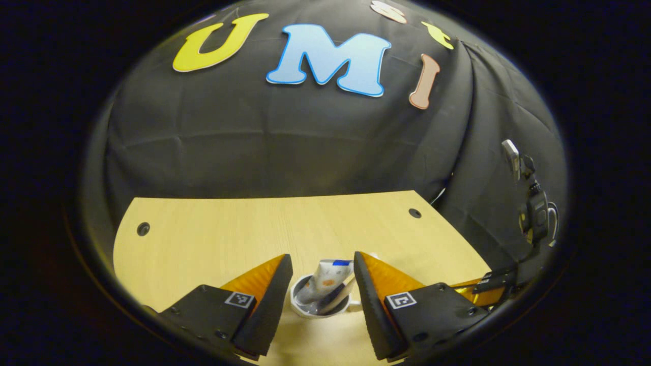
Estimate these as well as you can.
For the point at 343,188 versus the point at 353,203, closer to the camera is the point at 353,203.
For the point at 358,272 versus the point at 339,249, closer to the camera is the point at 358,272.
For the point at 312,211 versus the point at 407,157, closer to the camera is the point at 312,211.
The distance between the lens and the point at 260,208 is 0.456m.
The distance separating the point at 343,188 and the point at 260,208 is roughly 0.389m.
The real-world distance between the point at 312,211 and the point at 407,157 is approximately 0.533m.
